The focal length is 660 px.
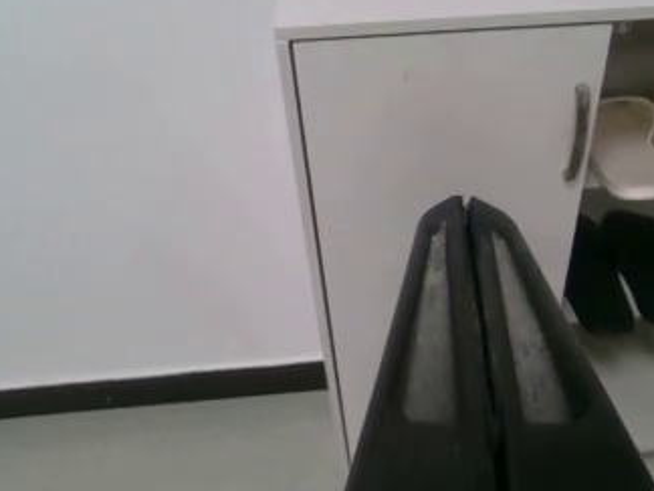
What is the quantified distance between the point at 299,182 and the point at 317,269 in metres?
0.088

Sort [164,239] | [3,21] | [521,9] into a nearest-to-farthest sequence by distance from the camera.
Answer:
[521,9]
[3,21]
[164,239]

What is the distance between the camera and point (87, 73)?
733 mm

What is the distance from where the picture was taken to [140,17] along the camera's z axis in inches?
27.37

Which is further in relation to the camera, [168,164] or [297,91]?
[168,164]

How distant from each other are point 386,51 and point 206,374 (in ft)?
2.358

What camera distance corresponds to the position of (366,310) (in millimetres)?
588

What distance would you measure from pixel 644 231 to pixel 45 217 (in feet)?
2.405

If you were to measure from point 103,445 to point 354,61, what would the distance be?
2.661 ft

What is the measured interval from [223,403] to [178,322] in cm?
17.0

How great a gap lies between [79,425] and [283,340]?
343 millimetres

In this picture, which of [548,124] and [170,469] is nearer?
[548,124]

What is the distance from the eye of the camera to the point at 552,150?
0.491m

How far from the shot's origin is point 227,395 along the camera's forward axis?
1.062 m

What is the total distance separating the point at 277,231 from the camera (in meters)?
0.870

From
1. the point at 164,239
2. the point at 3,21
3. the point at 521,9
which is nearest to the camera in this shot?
the point at 521,9

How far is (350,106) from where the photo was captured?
45.6cm

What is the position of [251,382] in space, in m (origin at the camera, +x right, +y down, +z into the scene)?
(-0.114, 0.212, 1.050)

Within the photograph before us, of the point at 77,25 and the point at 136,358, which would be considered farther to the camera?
the point at 136,358

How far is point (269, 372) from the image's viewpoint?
104.0 centimetres

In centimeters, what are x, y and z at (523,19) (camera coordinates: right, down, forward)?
(12.9, -14.8, 42.2)

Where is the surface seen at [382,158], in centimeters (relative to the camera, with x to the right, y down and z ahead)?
(4.1, -6.4, 48.6)

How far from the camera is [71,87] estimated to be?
0.743 meters
